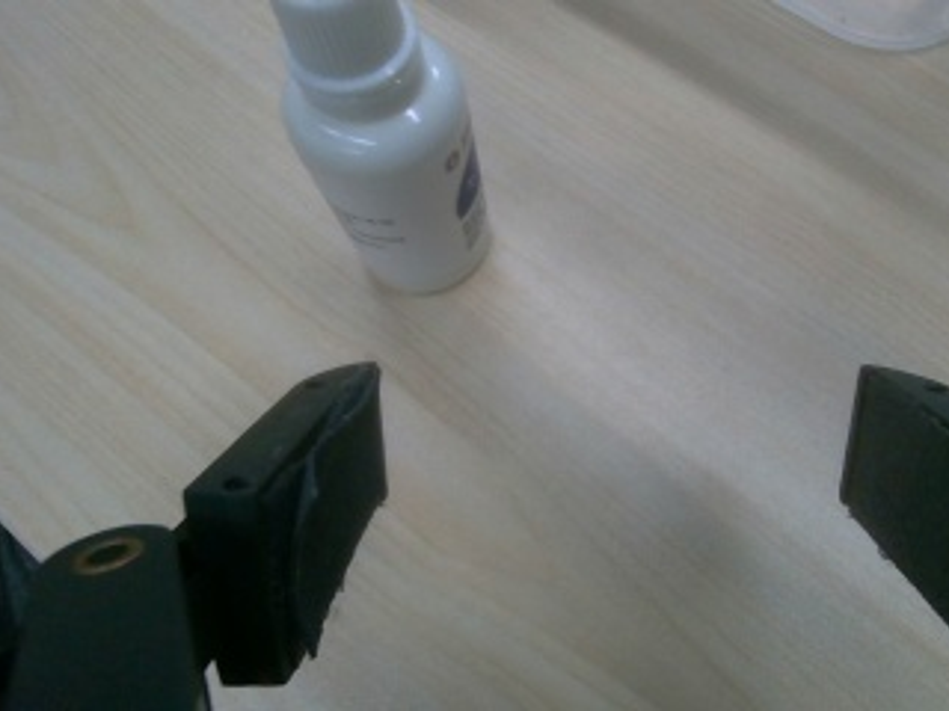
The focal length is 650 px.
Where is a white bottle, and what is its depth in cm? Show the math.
Location: (378, 122)
Endpoints: (299, 156), (469, 125)
Size in the image = √((469 − 299)² + (156 − 125)²) = 173 px
True size ≈ 2.8 cm
Depth = focal length × true size / size in the image = 650 × 2.8 / 173 = 10.5 cm
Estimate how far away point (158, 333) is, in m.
0.147
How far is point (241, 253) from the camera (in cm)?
15.2
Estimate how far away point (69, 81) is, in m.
0.167
